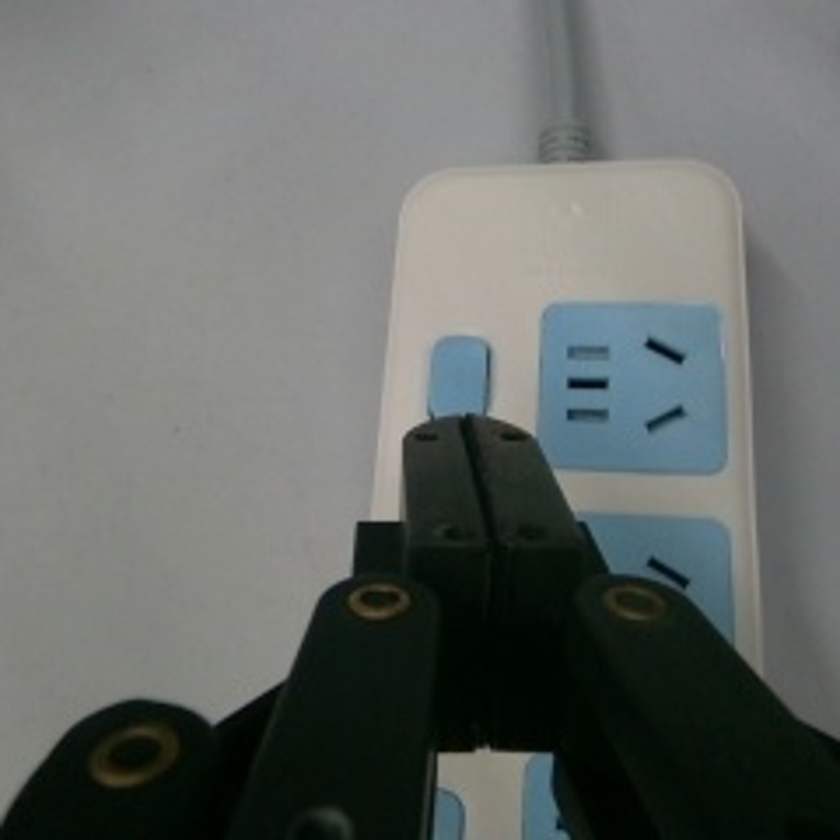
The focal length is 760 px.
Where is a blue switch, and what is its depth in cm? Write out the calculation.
Location: (460, 355)
Edges: (432, 378), (488, 378)
Size in pixels = 488 - 432 = 56 px
Real size ≈ 1.1 cm
Distance from the camera = focal length * real size / size in pixels = 760 * 1.1 / 56 = 14.9 cm
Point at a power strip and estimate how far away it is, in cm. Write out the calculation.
Location: (568, 306)
Edges: (383, 414), (747, 414)
Size in pixels = 747 - 383 = 364 px
Real size ≈ 6.8 cm
Distance from the camera = focal length * real size / size in pixels = 760 * 6.8 / 364 = 14.2 cm
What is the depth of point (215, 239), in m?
0.209
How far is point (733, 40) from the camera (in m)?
0.194
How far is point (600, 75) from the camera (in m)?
0.199
